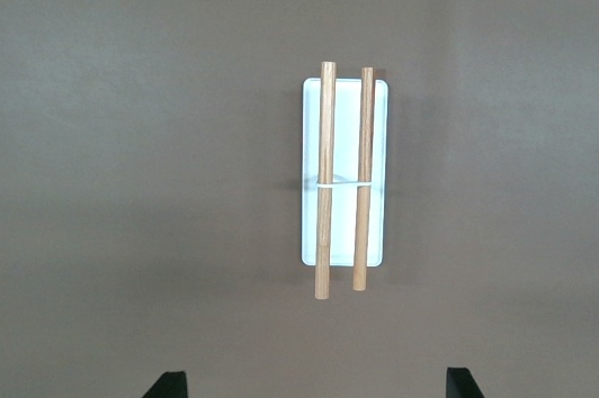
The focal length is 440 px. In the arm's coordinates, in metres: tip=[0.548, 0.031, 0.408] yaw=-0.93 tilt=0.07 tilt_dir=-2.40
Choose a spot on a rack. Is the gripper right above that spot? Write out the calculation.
Rack: at (325, 180)
Spot straight below the gripper: (336, 216)
Error right in the picture ≈ -0.007 m
Error up in the picture ≈ 0.050 m
Picture right, in the arm's axes = (cos(yaw), sin(yaw)) = (cos(-0.93), sin(-0.93)) = (0.598, -0.802)
Picture up, in the arm's axes = (-sin(yaw), cos(yaw)) = (0.802, 0.598)
Move = error right × picture right + error up × picture up = -0.007 × (0.598, -0.802) + 0.050 × (0.802, 0.598) = (0.036, 0.036) m
Target = tip + move = (0.548, 0.031) + (0.036, 0.036) = (0.584, 0.067) m
Length of the move = √(0.036² + 0.036²) = 0.051 m
Lined up (within 0.02 m)? 0.051 ≥ 0.02, so no
